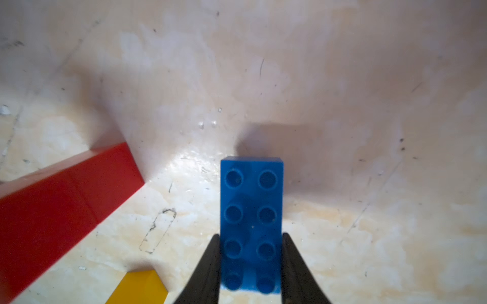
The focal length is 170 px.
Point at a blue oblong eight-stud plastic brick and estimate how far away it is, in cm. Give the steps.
Location: (251, 198)
Opposite edges: (249, 290), (252, 157)
Size in pixels = sqrt((252 - 249)**2 + (290 - 157)**2) = 133 px
Real size ~ 6.2 cm
Distance = focal length * real size / size in pixels = 170 * 6.2 / 133 = 7.9 cm
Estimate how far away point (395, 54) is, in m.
0.09
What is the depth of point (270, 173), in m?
0.08
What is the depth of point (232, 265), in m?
0.09
